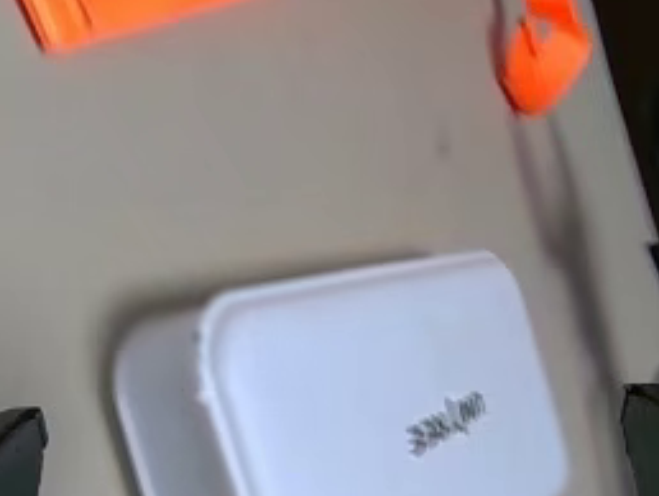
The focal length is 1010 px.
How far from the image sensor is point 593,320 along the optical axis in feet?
1.797

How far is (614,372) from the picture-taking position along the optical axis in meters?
0.561

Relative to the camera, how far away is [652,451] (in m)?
0.115

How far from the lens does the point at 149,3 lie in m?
0.245
